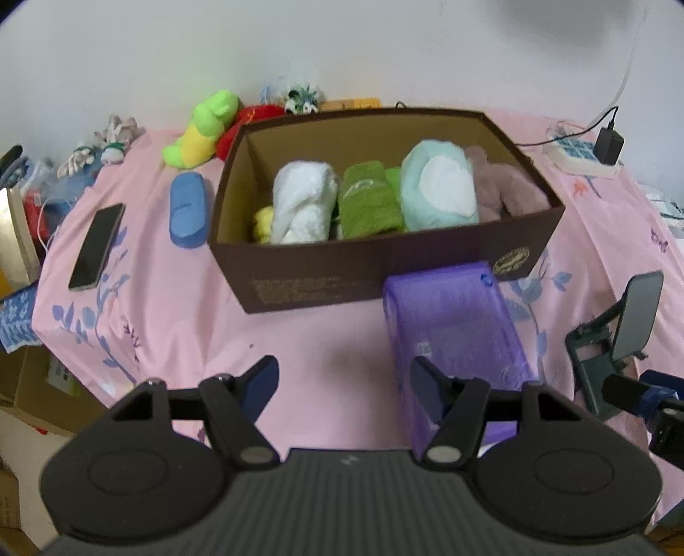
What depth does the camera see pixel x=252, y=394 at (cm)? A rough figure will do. About 11 centimetres.
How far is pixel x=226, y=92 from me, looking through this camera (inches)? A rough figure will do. About 20 inches from the camera.
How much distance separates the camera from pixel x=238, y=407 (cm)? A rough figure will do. Maybe 8 centimetres.
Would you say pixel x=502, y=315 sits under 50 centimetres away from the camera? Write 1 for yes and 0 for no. 1
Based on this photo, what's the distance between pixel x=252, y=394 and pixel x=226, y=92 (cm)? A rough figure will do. 61 centimetres or so.
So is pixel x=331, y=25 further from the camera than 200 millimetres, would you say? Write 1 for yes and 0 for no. 1
